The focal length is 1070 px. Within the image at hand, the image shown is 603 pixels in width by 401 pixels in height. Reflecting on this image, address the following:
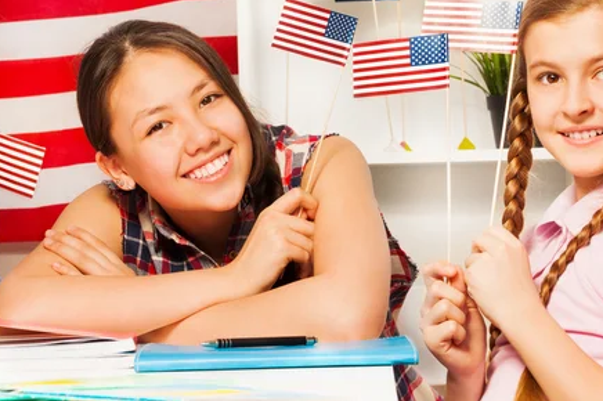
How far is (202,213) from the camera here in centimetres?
210

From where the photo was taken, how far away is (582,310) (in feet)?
4.67

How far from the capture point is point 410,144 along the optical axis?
2.81 metres

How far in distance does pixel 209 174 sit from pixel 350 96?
0.96m

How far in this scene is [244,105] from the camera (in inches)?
79.8

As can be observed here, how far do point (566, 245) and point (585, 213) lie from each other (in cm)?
5

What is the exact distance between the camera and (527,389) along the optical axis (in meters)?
1.40

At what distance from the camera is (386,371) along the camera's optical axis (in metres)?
1.31

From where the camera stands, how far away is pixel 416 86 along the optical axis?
1992mm

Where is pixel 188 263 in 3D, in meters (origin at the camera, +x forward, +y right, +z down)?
(2.10, -0.22, 0.12)

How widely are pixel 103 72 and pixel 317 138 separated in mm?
442

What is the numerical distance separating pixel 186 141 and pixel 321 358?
67 centimetres

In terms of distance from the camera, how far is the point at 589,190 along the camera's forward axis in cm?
158

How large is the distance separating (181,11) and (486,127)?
873 mm

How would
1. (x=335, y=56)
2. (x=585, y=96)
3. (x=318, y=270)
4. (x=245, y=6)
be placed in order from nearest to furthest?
(x=585, y=96) < (x=318, y=270) < (x=335, y=56) < (x=245, y=6)

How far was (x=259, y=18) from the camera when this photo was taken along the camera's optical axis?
284cm

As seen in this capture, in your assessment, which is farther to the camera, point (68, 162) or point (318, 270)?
point (68, 162)

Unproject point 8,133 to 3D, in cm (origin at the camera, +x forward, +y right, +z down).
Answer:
(305, -84, -19)

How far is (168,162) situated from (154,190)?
0.28 ft

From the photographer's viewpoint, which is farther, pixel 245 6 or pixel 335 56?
pixel 245 6

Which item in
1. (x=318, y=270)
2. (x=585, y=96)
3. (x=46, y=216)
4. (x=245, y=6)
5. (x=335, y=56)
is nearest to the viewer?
(x=585, y=96)

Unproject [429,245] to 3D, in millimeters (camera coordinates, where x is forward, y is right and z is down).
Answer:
(2838, 337, 118)

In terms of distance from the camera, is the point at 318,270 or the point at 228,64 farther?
the point at 228,64
